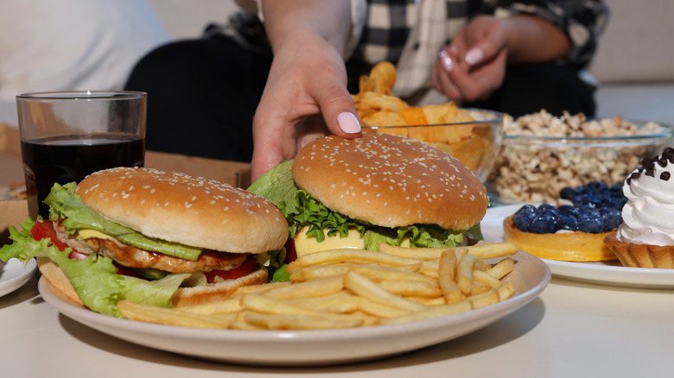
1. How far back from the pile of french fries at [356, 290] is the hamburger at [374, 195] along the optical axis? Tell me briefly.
I'd say 85mm.
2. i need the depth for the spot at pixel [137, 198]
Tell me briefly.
It's about 529mm away.
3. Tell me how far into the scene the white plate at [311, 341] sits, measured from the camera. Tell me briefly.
It's 448mm away.
